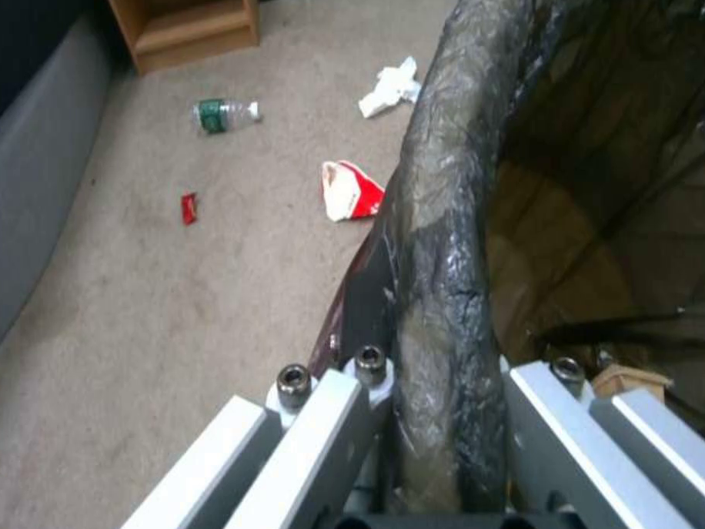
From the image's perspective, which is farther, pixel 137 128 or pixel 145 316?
pixel 137 128

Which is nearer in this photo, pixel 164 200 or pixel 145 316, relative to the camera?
pixel 145 316

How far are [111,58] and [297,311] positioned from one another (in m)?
0.997

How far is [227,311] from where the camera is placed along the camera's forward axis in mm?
648

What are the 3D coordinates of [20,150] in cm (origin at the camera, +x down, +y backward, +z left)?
(-17.2, -74.4, 66.9)

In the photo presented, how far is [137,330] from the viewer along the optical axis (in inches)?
25.47

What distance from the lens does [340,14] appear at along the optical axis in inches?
49.04

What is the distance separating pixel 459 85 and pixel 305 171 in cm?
71.3

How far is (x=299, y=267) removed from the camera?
0.684m

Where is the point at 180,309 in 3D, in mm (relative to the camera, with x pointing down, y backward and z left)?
(60, -663, 306)

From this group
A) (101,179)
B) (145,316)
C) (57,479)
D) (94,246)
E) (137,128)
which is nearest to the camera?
(57,479)

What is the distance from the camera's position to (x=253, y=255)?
0.712 meters

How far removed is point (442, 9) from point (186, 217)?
921 mm

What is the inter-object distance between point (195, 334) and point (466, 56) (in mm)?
596

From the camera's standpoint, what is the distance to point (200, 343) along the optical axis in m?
0.621

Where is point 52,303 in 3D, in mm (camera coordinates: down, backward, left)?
(55, -704, 571)

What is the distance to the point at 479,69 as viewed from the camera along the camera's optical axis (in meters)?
0.138

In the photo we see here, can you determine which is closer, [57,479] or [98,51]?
[57,479]

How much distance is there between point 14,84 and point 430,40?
998mm

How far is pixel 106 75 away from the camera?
43.55 inches

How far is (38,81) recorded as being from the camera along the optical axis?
32.47 inches

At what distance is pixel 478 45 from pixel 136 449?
0.594 meters

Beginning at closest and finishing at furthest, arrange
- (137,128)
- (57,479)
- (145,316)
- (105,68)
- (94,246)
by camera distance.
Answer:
1. (57,479)
2. (145,316)
3. (94,246)
4. (137,128)
5. (105,68)
